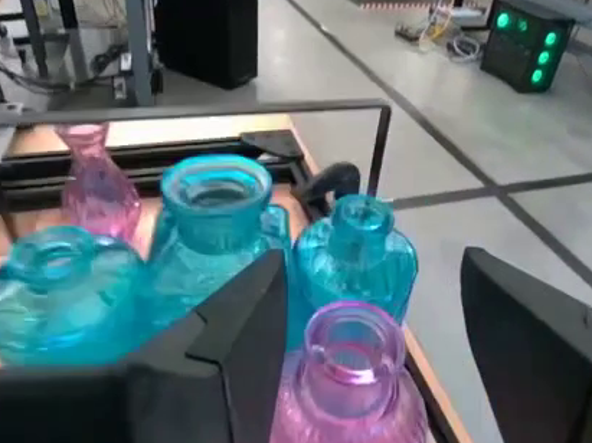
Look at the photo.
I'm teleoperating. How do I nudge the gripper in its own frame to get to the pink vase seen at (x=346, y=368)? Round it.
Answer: 0 cm left, then 5 cm down, then 3 cm forward
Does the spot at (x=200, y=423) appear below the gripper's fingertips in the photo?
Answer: yes
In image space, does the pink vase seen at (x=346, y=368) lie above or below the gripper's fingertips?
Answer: below
